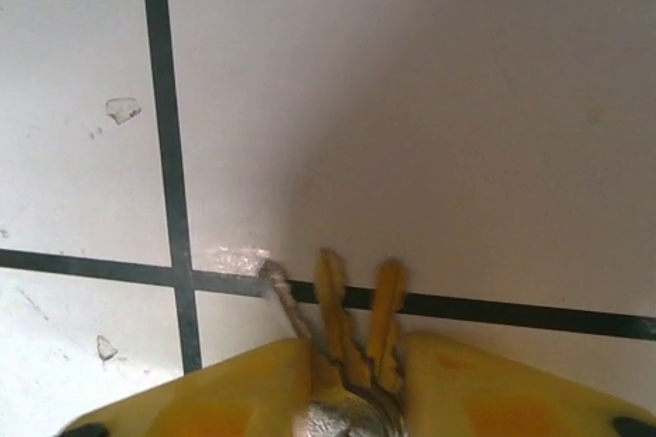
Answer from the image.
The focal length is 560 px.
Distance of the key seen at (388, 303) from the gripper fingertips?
approx 1.3 centimetres

